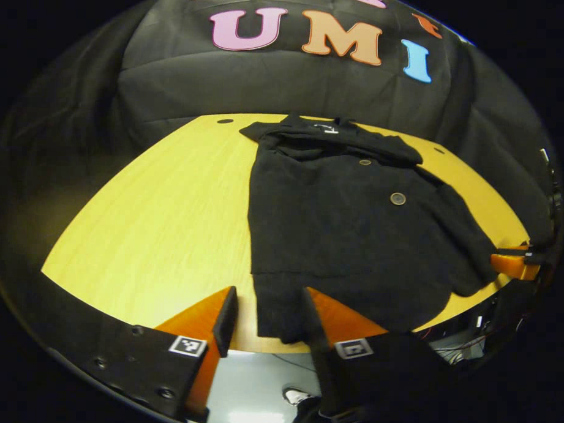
How far off is the point at [195, 77] from whoever took this picture? No need to be exact. The distance from the camera to the point at [195, 77] is 518 mm.
Give me the range from the camera to the point at [138, 306]. No need to be exact. The point at [138, 306] is at a depth of 112 mm.
Check whether the point at [124, 267] lies at a greater depth than the point at [366, 337]. yep
Say whether the point at [291, 79] is located less than 900 mm from the camera that shot this. yep
Check whether the distance from the camera to the point at [262, 87] exceeds 270 mm. yep
Tell me the distance from the viewpoint to the point at [172, 248]. No need to be exact. The distance between the camera and the point at [172, 248] comes out to 166 mm.
Determine the distance from the point at [262, 87] to the point at [138, 306]. No need to be exact. Taking depth into account, the point at [262, 87] and the point at [138, 306] are 777 mm apart.
How far is the point at [172, 248] from the point at [195, 77]? No need to be exact. As the crow flies, the point at [172, 248] to the point at [195, 77] is 755 mm.
